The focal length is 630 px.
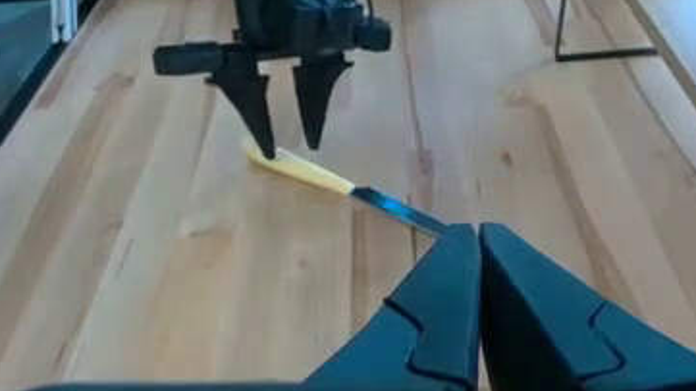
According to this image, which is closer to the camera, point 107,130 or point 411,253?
point 411,253

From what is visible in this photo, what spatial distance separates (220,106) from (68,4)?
0.879 feet

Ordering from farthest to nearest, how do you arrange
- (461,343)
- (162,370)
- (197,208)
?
1. (197,208)
2. (162,370)
3. (461,343)

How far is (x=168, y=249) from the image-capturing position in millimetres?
480

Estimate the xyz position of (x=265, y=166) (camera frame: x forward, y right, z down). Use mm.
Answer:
(532, -67, -25)

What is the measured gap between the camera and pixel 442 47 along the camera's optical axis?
0.64 m

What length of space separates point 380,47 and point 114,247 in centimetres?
25.3

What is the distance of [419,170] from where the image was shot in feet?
1.66

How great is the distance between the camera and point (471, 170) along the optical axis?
49.8 cm

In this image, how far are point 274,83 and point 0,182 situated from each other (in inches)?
9.64

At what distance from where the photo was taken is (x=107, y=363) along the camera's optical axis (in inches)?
16.44

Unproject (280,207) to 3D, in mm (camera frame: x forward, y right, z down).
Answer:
(497, -50, 8)

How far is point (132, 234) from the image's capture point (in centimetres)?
49.7

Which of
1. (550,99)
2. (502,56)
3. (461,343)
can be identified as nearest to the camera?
(461,343)

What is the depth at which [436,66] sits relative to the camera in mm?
610

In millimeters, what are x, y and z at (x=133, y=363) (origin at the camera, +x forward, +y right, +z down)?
(415, -130, 103)

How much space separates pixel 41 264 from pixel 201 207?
11.6cm

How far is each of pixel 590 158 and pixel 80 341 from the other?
392 mm

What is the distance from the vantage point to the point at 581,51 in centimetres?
60.1

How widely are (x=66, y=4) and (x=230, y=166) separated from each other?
0.35 m

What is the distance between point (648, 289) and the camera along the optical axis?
398mm

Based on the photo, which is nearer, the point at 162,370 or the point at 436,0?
the point at 162,370

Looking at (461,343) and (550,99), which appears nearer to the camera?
(461,343)
